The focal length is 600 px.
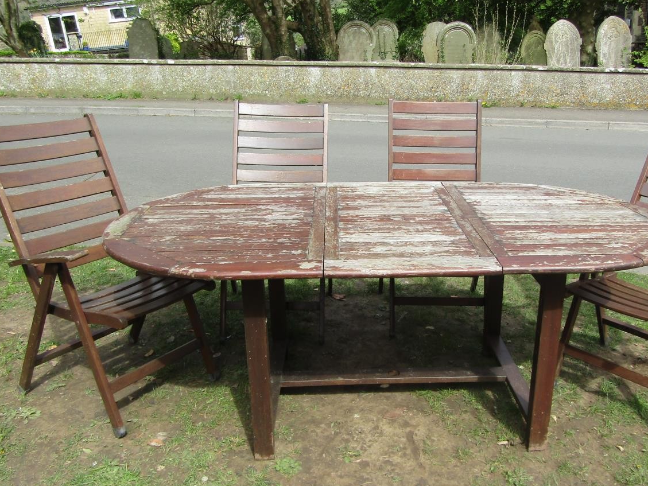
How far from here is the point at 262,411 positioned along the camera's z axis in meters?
2.32

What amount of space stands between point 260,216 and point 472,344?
1.46 meters

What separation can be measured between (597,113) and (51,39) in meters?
44.9

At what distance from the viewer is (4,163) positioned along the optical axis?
2.87 meters

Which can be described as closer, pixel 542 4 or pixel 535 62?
pixel 535 62

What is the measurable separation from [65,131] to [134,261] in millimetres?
1432

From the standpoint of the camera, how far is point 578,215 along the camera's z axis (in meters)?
2.55

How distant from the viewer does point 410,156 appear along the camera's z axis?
375cm

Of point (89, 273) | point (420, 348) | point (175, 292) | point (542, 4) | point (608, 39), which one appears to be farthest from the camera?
point (542, 4)

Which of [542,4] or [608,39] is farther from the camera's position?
[542,4]

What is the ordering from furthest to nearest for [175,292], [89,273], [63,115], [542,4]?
1. [542,4]
2. [63,115]
3. [89,273]
4. [175,292]

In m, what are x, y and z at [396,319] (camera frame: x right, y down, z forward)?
(0.45, 0.47, 3.64)

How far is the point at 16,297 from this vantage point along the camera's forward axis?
3965 millimetres

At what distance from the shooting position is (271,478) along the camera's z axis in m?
2.32

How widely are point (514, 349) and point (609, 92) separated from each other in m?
9.56

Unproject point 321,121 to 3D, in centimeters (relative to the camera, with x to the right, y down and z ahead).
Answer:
(-1, -75, 370)

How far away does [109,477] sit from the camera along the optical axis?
7.73ft

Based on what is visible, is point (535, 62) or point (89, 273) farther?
point (535, 62)

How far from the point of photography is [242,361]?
318 centimetres

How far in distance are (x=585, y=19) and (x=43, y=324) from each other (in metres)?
21.0

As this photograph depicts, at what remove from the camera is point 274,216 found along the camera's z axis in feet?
8.65

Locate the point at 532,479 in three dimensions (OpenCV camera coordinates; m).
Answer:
(0.80, 0.91, 2.24)

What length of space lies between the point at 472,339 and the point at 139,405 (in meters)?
1.80
